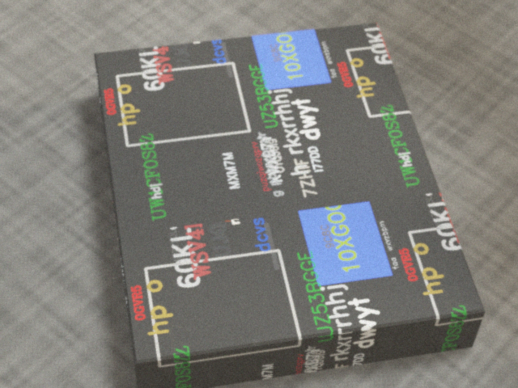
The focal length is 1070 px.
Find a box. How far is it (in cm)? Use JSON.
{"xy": [276, 210], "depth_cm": 37.3}
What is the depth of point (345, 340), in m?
0.35
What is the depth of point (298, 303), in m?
0.35
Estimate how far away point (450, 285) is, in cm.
35.5
